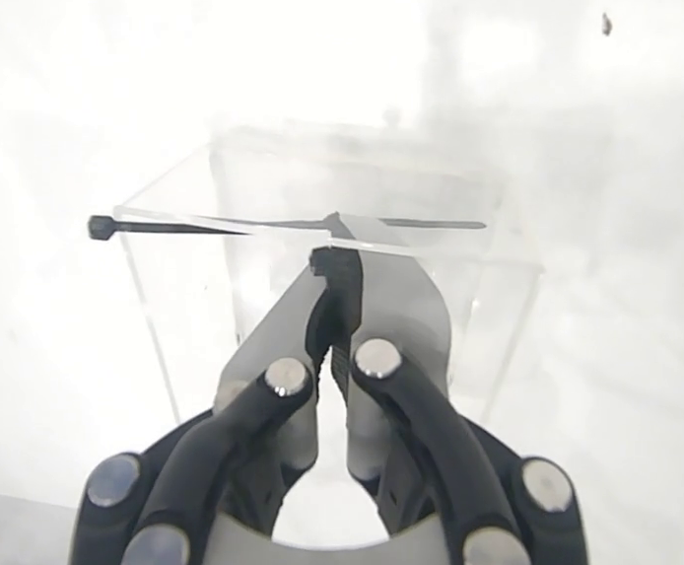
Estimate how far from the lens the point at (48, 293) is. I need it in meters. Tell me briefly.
Roughly 0.190 meters from the viewpoint.
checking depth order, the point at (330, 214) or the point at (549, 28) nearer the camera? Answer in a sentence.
The point at (549, 28) is the nearer one.
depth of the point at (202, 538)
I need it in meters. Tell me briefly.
About 0.064 meters.
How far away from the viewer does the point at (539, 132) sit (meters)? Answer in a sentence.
Its depth is about 0.110 meters.
